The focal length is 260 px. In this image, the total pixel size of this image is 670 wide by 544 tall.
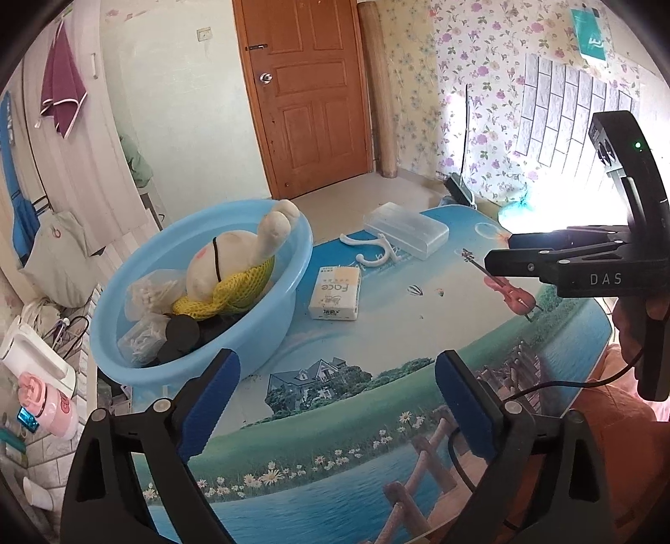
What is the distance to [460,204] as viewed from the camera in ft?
4.205

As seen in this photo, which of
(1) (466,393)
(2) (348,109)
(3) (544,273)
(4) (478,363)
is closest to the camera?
(1) (466,393)

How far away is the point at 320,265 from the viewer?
1.087 feet

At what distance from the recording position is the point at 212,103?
3.502 ft

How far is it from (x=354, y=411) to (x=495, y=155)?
1.508 m

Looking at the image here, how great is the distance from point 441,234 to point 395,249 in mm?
67

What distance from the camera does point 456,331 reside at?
230 millimetres

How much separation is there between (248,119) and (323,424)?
1.597m

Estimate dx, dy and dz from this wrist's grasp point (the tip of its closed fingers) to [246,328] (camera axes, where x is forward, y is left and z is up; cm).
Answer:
(1.4, 5.3, 0.6)

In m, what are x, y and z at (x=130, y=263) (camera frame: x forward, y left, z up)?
(0.245, 0.257, 0.022)

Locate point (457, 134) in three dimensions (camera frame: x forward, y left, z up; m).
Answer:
(1.245, -0.733, 0.886)

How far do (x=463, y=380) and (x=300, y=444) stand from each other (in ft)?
0.488

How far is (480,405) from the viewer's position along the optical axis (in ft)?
0.218

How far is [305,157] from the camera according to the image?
1.602m

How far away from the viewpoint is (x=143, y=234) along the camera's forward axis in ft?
2.514

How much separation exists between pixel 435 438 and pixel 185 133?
1607 mm

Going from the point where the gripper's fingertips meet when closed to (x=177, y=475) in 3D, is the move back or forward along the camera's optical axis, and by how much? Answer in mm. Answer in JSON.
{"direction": "back", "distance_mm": 92}

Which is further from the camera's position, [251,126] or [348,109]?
[348,109]

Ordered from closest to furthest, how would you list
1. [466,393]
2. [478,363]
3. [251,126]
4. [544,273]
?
[466,393] < [544,273] < [478,363] < [251,126]

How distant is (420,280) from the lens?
290 mm

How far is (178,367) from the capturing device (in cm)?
12.7

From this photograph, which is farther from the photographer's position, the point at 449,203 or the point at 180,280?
the point at 449,203

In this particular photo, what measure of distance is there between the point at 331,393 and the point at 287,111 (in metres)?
1.653

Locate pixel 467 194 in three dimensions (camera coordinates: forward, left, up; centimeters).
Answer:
(122.0, -71.3, 47.1)

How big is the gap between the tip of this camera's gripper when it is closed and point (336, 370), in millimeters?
99

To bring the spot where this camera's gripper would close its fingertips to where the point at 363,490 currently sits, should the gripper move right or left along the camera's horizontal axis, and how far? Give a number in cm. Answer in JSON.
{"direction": "right", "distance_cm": 2.0}

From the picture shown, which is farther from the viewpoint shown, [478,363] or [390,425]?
[478,363]
